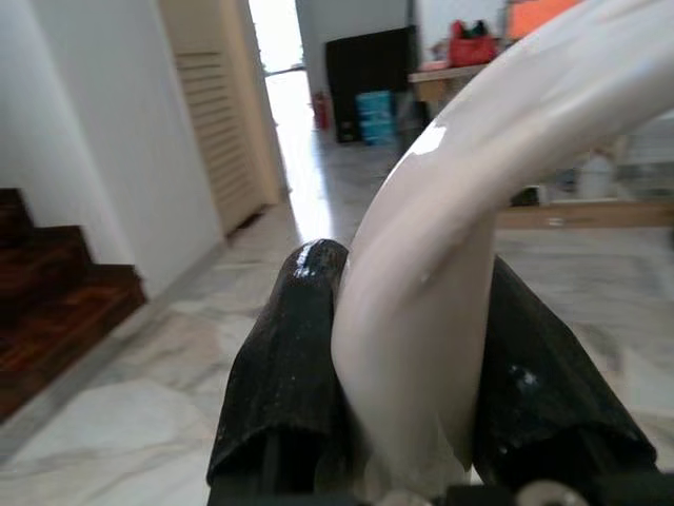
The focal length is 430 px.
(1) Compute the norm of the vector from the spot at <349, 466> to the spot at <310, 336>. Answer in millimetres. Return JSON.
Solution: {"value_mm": 19}
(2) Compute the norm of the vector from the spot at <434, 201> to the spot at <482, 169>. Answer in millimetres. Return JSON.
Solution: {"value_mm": 8}
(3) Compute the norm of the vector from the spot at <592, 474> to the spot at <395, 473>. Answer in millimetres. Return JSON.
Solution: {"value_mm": 30}
